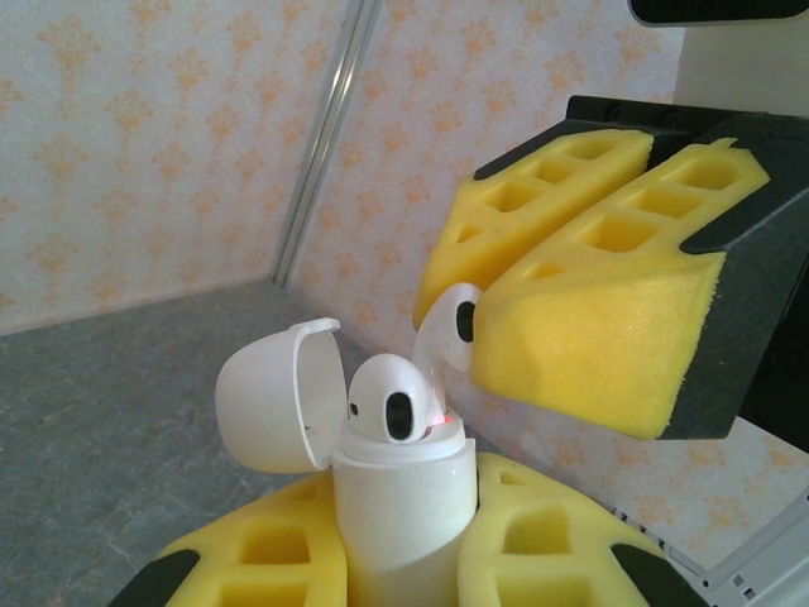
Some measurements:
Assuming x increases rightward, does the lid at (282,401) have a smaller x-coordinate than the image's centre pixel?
Yes.
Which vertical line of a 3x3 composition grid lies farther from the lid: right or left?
Right.
